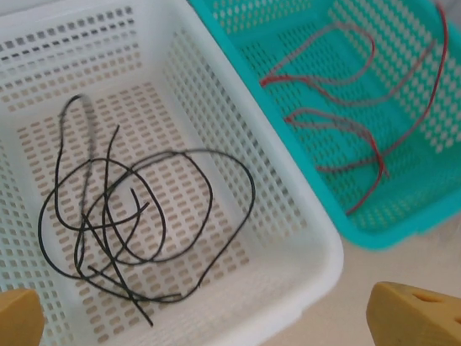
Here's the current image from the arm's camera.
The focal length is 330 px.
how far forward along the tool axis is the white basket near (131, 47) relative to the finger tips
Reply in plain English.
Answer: Ignoring sideways offset, the white basket is ahead of the fingertips along the gripper's axis by 13.4 inches.
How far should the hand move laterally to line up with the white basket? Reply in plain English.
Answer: Measured left/right from the fingertips, the white basket sits 3.2 inches left.
